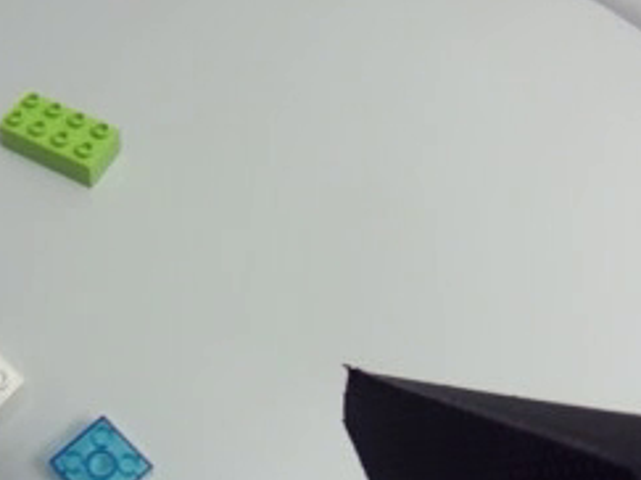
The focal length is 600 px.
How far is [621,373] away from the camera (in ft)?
1.110

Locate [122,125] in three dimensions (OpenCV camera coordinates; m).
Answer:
(-0.116, -0.069, 0.337)

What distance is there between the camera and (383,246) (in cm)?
33.9

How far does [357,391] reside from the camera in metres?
0.113

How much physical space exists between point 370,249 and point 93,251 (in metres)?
0.150

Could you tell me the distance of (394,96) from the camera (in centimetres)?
41.1

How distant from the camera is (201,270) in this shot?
0.986ft

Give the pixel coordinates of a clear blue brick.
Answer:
[101, 465]

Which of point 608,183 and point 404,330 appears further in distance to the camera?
point 608,183

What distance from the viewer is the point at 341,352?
0.297m

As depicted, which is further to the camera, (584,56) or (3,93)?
(584,56)

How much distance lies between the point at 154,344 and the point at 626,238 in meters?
0.335

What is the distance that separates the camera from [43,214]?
29.3 cm

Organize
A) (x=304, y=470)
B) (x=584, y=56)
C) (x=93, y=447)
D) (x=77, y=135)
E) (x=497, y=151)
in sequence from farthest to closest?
(x=584, y=56), (x=497, y=151), (x=77, y=135), (x=304, y=470), (x=93, y=447)

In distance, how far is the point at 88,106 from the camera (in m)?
0.339

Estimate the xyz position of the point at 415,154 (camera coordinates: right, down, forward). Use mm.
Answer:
(63, -54, 385)

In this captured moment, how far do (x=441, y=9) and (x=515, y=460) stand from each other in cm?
48.8
